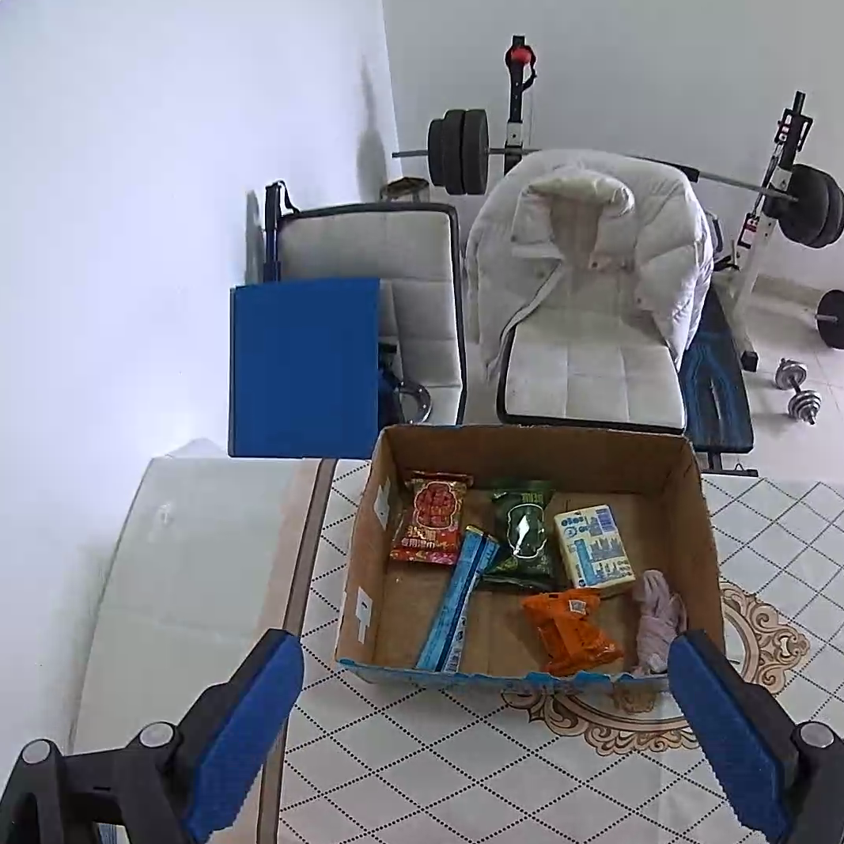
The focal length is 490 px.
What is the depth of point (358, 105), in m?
1.128
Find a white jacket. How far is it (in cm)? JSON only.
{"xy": [667, 250], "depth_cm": 96.7}
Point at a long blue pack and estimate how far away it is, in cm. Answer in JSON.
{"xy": [456, 609], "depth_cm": 46.7}
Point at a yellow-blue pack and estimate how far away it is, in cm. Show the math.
Pixel: (595, 547)
Endpoints: (562, 558), (621, 540)
Size in pixels = √((621 - 562)² + (558 - 540)²) = 62 px
Actual size ≈ 6.4 cm
Depth = focal length × actual size / size in pixels = 490 × 6.4 / 62 = 50.6 cm
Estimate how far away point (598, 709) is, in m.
0.447
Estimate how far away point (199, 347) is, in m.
0.716
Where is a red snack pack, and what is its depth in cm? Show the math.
Pixel: (429, 519)
Endpoints: (423, 563), (435, 475)
Size in pixels = √((435 - 423)² + (563 - 475)²) = 89 px
Actual size ≈ 10.1 cm
Depth = focal length × actual size / size in pixels = 490 × 10.1 / 89 = 55.6 cm
